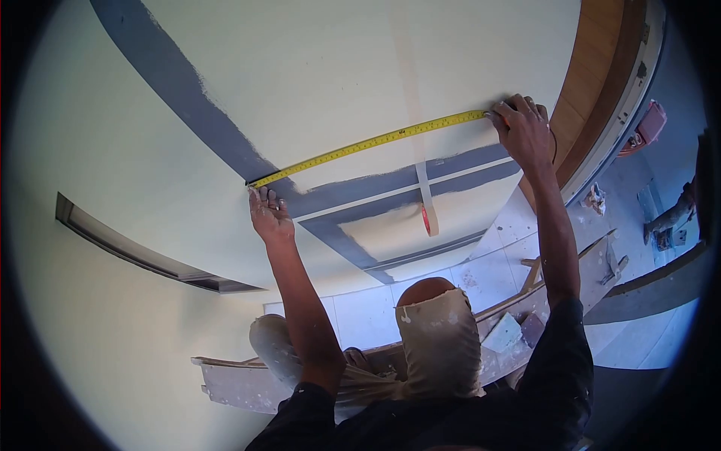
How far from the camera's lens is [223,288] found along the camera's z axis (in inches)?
51.78

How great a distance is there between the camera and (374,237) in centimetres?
77.9

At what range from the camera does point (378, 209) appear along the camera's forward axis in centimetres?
60.8

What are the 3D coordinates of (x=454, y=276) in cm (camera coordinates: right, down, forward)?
(70.1, 65.2, 154.3)

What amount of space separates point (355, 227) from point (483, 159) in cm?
40.2

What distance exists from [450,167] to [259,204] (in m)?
0.405

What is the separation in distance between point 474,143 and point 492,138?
1.83 inches

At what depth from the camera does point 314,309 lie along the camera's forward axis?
354 millimetres

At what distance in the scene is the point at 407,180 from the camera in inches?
19.65

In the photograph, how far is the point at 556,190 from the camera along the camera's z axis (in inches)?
10.41

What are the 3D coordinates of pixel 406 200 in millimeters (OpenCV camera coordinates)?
(118, 27, 584)

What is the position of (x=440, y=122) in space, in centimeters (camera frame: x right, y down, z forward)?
(13.5, -11.3, 36.5)

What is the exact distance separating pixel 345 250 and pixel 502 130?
0.674 metres

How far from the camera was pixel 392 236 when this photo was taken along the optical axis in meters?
0.800

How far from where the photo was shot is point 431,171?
0.487m

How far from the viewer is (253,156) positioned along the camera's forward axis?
360 mm
